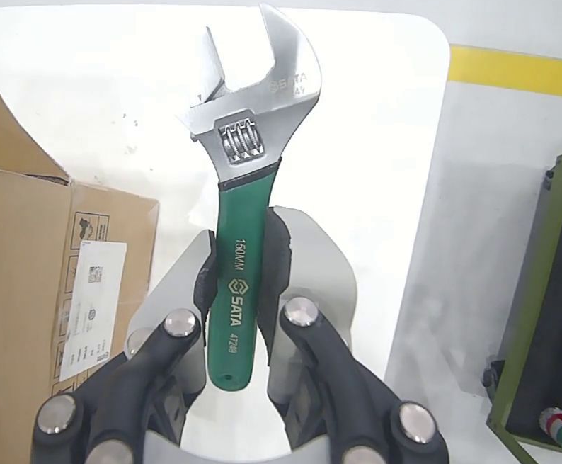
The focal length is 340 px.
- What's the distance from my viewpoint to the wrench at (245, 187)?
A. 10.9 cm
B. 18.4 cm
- A
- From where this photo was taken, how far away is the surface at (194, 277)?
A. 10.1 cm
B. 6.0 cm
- A
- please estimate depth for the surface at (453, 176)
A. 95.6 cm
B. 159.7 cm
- A
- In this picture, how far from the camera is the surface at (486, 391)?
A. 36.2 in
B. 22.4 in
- A
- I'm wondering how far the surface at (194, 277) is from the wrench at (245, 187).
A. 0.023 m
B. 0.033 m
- B
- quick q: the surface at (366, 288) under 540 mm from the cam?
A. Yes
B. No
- A
